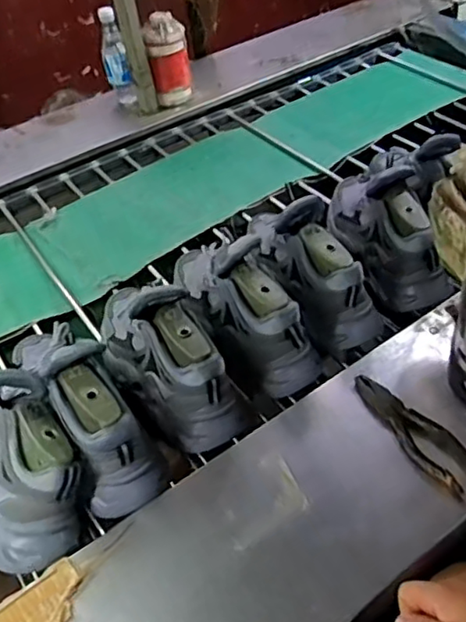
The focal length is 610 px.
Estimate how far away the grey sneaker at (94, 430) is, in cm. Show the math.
Edges: (49, 333), (139, 509)
Actual size across the view ≈ 24.2 cm
Size in pixels = √((139 − 49)² + (509 − 333)²) = 198 px
Distance = focal length × actual size ÷ size in pixels = 610 × 24.2 ÷ 198 = 74.6 cm
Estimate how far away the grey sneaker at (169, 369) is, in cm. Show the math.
Edges: (125, 288), (211, 451)
Actual size across the view ≈ 24.7 cm
Size in pixels = √((211 − 125)² + (451 − 288)²) = 184 px
Distance = focal length × actual size ÷ size in pixels = 610 × 24.7 ÷ 184 = 81.9 cm
